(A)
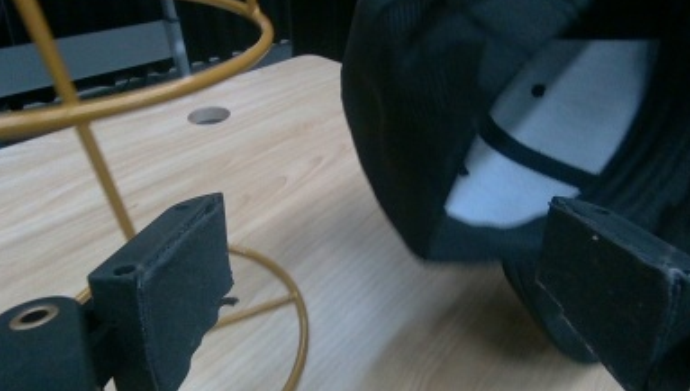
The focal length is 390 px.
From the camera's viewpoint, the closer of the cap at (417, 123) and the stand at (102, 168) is the cap.
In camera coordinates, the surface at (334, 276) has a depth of 0.276m.
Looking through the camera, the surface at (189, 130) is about 0.441m away.
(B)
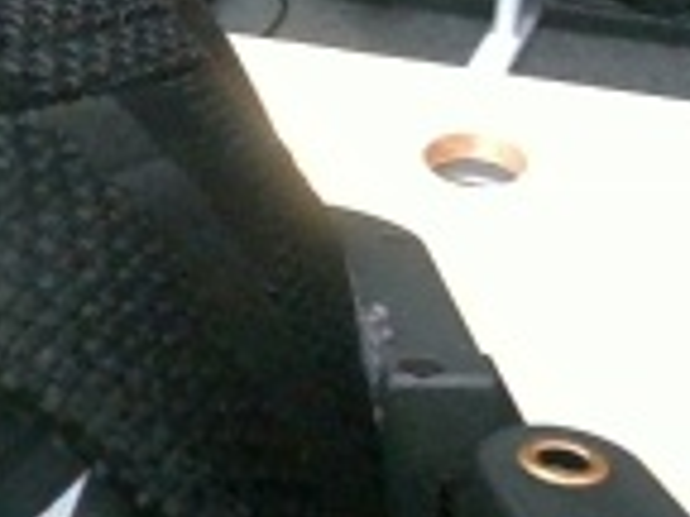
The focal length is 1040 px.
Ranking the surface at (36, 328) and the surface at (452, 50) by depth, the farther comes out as the surface at (452, 50).
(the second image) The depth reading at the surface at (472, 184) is 0.487m.
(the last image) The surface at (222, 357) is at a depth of 0.067m.
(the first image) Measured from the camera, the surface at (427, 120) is 0.124m away.
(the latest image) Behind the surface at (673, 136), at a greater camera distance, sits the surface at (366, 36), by 1.384m.
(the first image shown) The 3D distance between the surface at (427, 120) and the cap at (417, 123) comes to 0.004m.
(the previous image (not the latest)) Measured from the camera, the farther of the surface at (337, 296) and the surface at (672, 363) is the surface at (337, 296).
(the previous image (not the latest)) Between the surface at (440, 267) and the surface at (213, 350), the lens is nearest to the surface at (213, 350).
